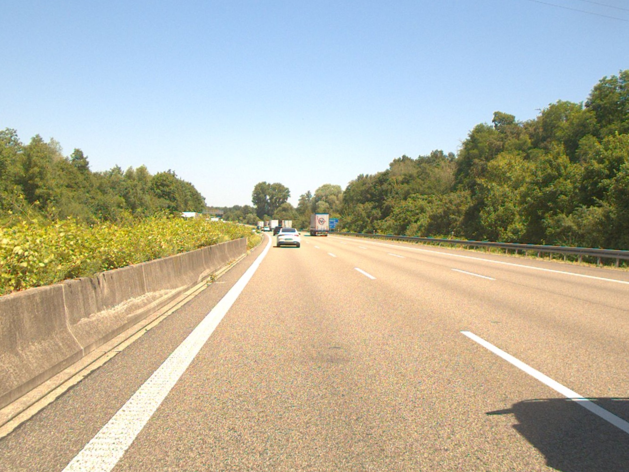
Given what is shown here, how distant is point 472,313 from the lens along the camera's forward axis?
45.7 ft

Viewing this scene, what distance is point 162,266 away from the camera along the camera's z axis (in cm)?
1569

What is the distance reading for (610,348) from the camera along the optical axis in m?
9.94

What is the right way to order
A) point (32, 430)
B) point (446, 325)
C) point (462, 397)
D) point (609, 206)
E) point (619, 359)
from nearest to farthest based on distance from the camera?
1. point (32, 430)
2. point (462, 397)
3. point (619, 359)
4. point (446, 325)
5. point (609, 206)

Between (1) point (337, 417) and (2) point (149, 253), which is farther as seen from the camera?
(2) point (149, 253)

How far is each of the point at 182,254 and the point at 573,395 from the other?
13.8 m

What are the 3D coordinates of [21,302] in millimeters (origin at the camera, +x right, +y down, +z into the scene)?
(-2864, 613, 7399)

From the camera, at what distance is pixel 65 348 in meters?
8.33

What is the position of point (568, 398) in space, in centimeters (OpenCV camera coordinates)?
(235, 143, 707)

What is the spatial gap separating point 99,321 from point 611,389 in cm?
630

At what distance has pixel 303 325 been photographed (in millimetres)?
12051

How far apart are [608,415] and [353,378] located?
247 centimetres

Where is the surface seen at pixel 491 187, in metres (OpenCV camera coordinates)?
(15.71, -4.09, 67.27)

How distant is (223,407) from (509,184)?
63.0 m

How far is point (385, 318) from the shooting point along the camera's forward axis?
13.0 m

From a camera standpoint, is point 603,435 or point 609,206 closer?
point 603,435

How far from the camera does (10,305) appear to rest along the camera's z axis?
7.08 m

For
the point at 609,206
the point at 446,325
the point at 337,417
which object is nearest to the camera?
the point at 337,417

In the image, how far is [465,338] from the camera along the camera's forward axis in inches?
422

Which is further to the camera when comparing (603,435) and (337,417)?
(337,417)

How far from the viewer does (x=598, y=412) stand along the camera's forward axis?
6.47m

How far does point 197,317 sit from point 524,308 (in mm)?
6403

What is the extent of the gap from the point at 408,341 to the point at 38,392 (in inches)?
202
